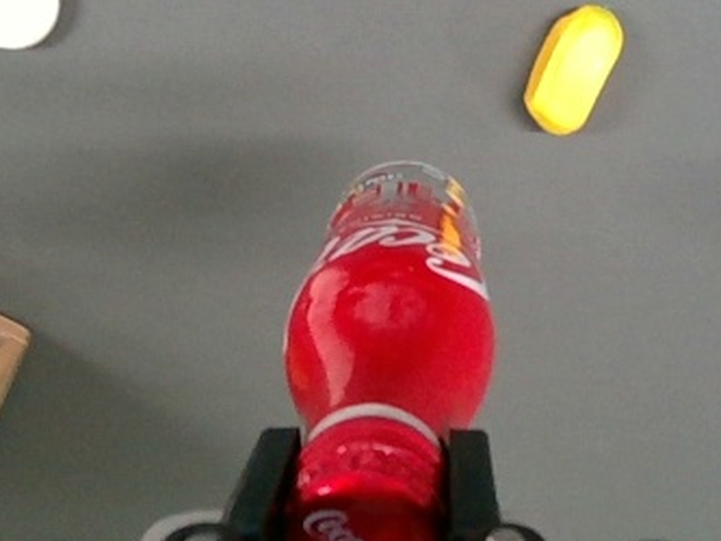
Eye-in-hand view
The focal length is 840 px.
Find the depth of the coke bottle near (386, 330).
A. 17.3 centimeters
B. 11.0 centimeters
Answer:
A.
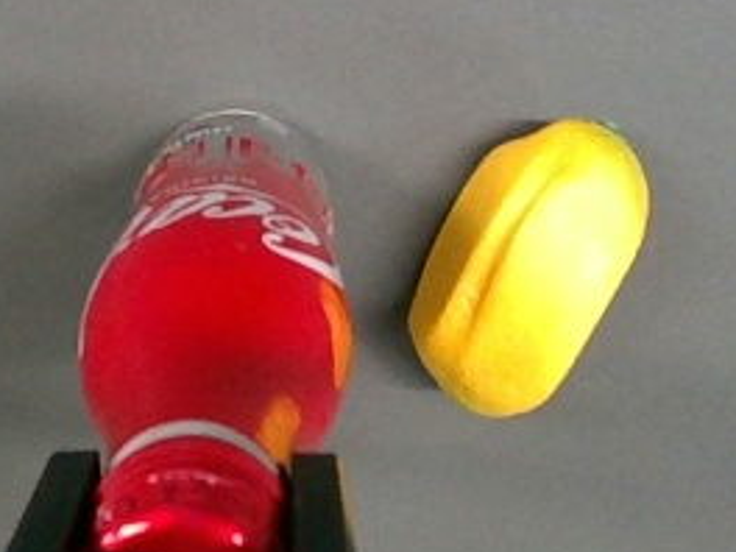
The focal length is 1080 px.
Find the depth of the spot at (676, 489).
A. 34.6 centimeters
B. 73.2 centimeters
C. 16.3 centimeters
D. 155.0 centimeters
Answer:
A.
